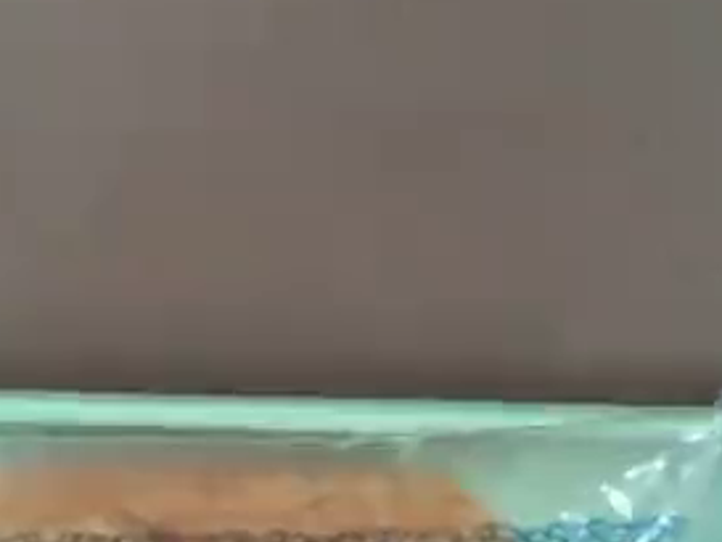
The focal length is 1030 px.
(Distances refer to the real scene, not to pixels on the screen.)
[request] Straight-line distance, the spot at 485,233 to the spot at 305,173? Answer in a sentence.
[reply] distance from the spot at 485,233 to the spot at 305,173 is roughly 2.5 cm
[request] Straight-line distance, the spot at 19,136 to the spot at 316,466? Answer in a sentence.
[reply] distance from the spot at 19,136 to the spot at 316,466 is roughly 6.1 cm
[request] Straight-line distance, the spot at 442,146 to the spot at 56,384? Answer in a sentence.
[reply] distance from the spot at 442,146 to the spot at 56,384 is roughly 6.4 cm
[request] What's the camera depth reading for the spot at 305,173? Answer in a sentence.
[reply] The distance between the lens and the spot at 305,173 is 13.9 cm.
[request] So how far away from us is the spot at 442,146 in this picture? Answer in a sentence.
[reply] The distance between the lens and the spot at 442,146 is 13.8 cm.
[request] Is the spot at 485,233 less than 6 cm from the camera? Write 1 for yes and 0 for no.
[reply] 0
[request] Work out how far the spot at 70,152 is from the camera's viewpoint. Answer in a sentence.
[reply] The camera sees the spot at 70,152 at a depth of 14.0 cm.
